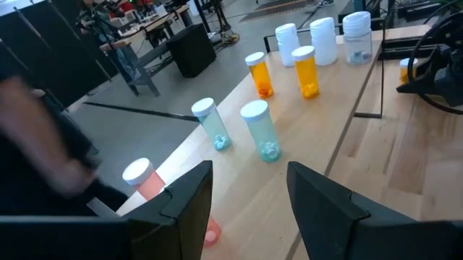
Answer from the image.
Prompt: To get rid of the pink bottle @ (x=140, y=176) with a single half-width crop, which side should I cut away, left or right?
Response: Left

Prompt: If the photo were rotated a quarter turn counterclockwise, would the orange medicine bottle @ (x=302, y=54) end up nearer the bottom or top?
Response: Top

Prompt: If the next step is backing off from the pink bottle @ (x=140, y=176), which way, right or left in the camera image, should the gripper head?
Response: Right

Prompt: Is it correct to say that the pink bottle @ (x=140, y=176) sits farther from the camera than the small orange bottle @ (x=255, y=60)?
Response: No

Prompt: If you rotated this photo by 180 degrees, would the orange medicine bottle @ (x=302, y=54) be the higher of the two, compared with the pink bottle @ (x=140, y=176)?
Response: No

